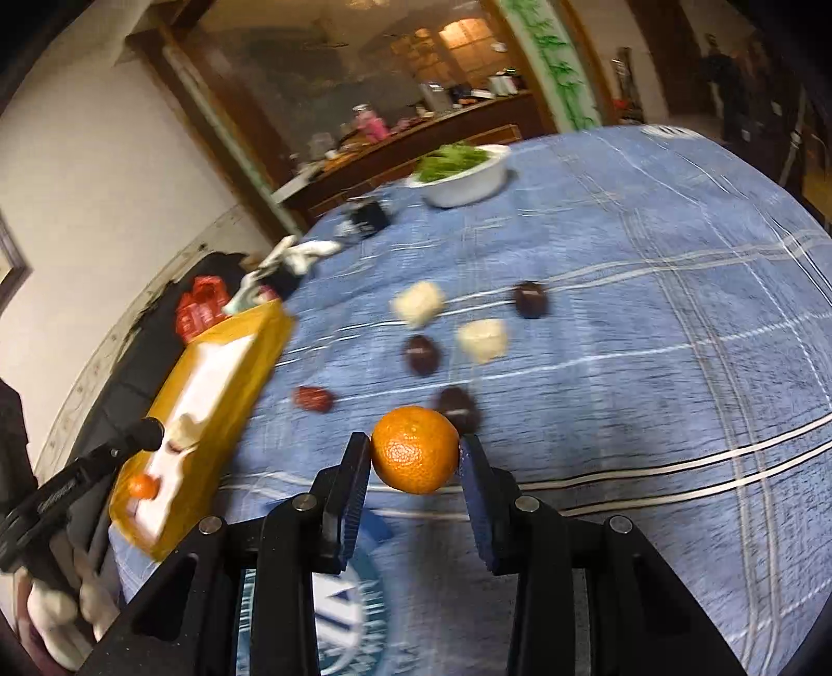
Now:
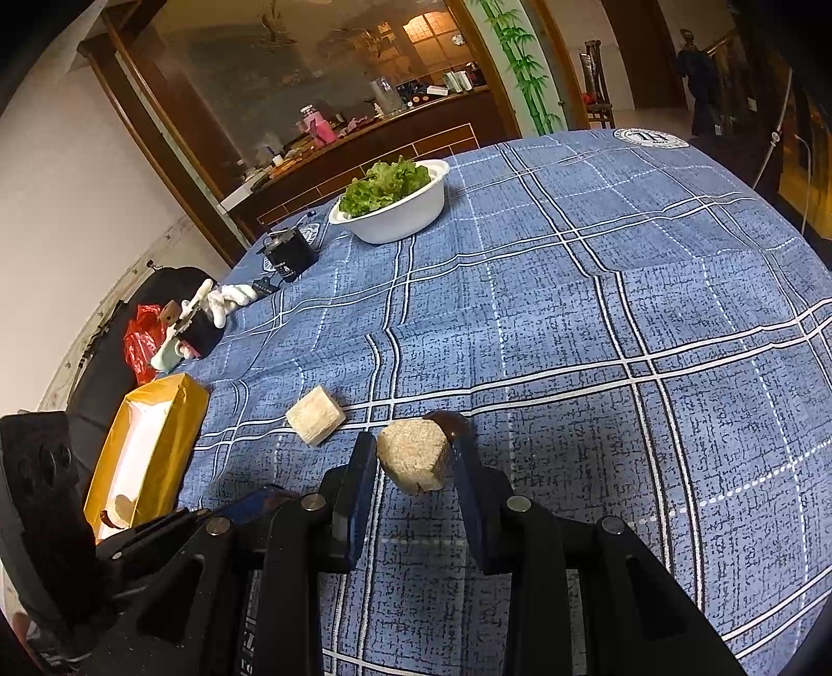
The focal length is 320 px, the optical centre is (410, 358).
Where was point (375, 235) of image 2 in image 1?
[447, 200]
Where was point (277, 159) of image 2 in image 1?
[330, 153]
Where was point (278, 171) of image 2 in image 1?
[333, 164]
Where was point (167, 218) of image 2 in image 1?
[220, 206]
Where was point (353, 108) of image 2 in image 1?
[398, 111]
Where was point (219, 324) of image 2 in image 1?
[300, 272]
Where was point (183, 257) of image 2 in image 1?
[234, 243]
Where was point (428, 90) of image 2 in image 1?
[472, 93]
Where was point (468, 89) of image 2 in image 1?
[513, 92]
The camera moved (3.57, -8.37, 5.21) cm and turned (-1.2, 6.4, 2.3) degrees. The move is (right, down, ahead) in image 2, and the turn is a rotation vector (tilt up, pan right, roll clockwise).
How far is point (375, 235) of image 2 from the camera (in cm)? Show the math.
Match in image 1: (447, 200)
Lens distortion: too large to triangulate
Estimated depth ≈ 32.3 cm
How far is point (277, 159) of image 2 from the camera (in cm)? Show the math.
Match in image 1: (330, 153)
Lens distortion: too large to triangulate
Estimated depth ≈ 103.1 cm
